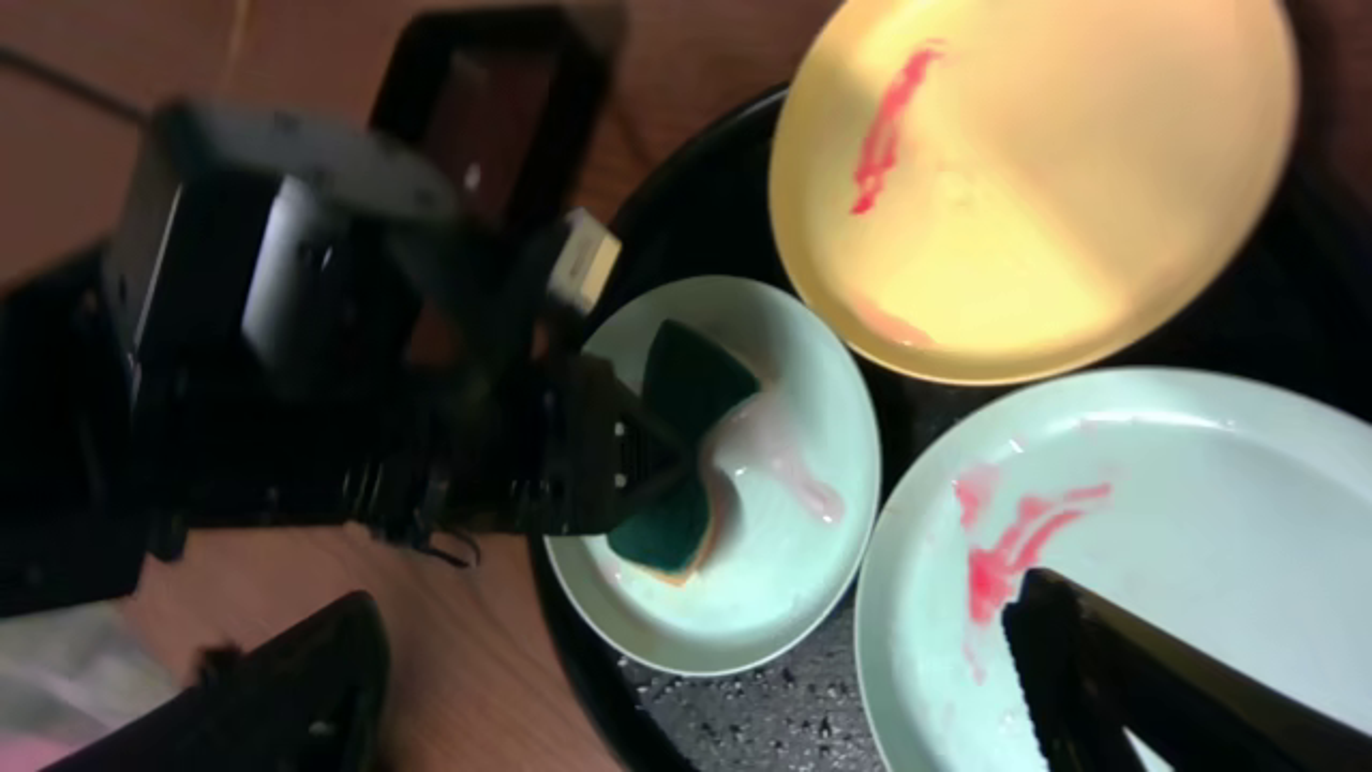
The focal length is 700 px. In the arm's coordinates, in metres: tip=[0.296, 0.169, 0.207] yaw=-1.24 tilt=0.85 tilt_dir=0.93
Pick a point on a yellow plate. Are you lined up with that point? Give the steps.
Yellow plate: pixel (1032, 151)
Where the gripper would land if lowered vertically: (977, 587)
Error right in the picture ≈ 0.038 m
Error up in the picture ≈ 0.160 m
Picture right, in the arm's axes = (cos(yaw), sin(yaw)) = (cos(-1.24), sin(-1.24)) = (0.325, -0.946)
Picture up, in the arm's axes = (-sin(yaw), cos(yaw)) = (0.946, 0.325)
Move = error right × picture right + error up × picture up = 0.038 × (0.325, -0.946) + 0.160 × (0.946, 0.325) = (0.164, 0.016) m
Target = tip + move = (0.296, 0.169) + (0.164, 0.016) = (0.460, 0.185) m
Distance to move = √(0.164² + 0.016²) = 0.165 m
Lined up (within 0.02 m)? 0.165 ≥ 0.02, so no
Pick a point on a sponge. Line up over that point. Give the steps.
Sponge: pixel (697, 382)
Where the gripper would land if lowered vertically: (977, 587)
Error right in the picture ≈ -0.119 m
Error up in the picture ≈ 0.094 m
Picture right, in the arm's axes = (cos(yaw), sin(yaw)) = (cos(-1.24), sin(-1.24)) = (0.325, -0.946)
Picture up, in the arm's axes = (-sin(yaw), cos(yaw)) = (0.946, 0.325)
Move = error right × picture right + error up × picture up = -0.119 × (0.325, -0.946) + 0.094 × (0.946, 0.325) = (0.050, 0.143) m
Target = tip + move = (0.296, 0.169) + (0.050, 0.143) = (0.346, 0.312) m
Distance to move = √(0.050² + 0.143²) = 0.151 m
Lined up already (within 0.02 m)? 0.151 ≥ 0.02, so no
